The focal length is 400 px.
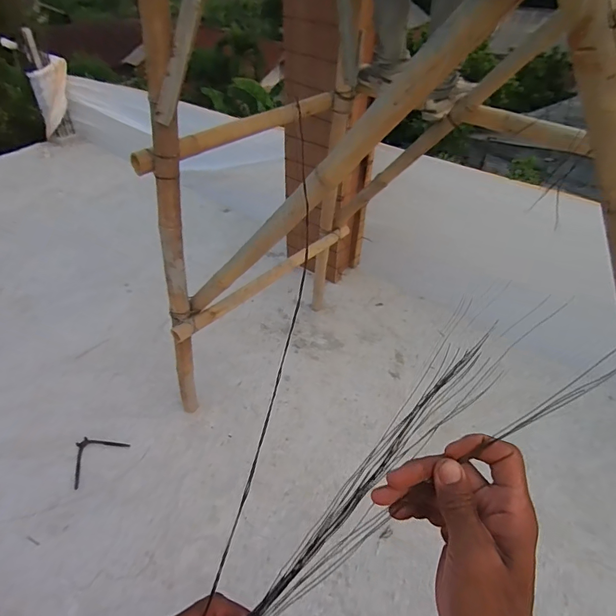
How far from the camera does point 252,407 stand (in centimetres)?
185.5

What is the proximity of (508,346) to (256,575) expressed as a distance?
4.766 feet

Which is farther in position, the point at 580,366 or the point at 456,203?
the point at 456,203

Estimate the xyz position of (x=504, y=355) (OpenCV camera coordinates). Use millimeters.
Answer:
(922, 224, 1876)

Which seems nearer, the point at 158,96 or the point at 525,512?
the point at 525,512

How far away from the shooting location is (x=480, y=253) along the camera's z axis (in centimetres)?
220.6

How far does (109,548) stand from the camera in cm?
136.2

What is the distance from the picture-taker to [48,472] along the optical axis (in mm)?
1540

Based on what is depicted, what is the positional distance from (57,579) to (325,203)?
65.86 inches

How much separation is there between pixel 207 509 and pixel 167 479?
0.638ft

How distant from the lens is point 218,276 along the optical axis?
1.254 m

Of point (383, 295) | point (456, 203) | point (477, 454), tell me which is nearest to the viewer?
point (477, 454)

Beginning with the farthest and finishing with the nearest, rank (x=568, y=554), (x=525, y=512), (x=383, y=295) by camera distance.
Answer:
(x=383, y=295), (x=568, y=554), (x=525, y=512)

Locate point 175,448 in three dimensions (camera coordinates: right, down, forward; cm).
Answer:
(-54.2, 57.6, 163.7)

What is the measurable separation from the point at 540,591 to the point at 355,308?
1.452 metres

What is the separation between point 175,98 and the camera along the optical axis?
92.5 cm

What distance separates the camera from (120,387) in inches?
73.57

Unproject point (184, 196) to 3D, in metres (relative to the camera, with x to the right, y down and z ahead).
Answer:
(-0.816, -0.733, 2.632)

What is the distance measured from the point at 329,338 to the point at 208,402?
706mm

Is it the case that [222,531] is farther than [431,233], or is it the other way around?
[431,233]

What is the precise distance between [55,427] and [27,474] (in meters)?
0.207

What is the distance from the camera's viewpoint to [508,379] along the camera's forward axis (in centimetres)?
180.1

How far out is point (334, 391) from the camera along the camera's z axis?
177.1cm
